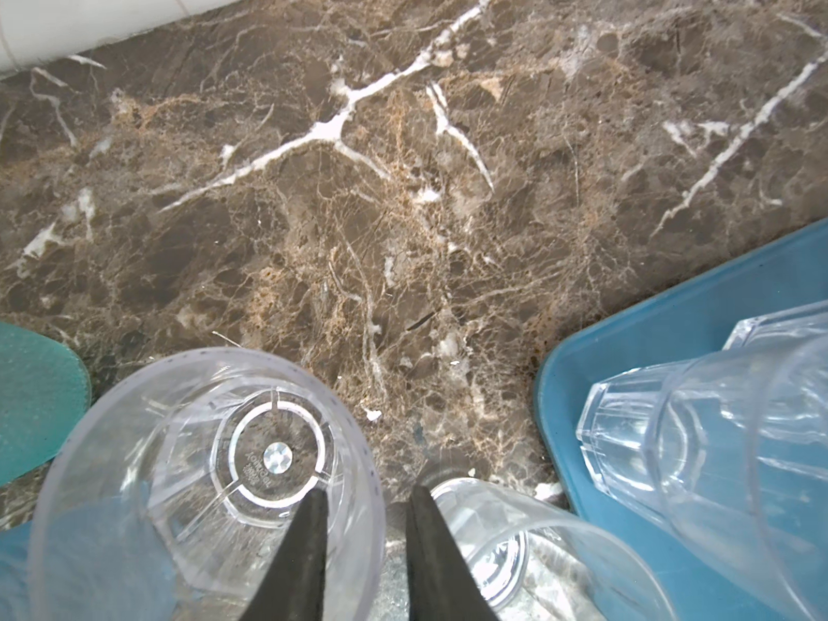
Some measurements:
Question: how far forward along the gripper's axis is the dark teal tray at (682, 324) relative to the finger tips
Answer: Counting only the direction the gripper points, the dark teal tray at (682, 324) is ahead of the jaw tips by 4.1 in.

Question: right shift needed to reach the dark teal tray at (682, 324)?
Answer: Yes

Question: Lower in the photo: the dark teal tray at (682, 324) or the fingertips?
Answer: The fingertips are lower in the photo.

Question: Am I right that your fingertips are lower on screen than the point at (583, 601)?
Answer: No.

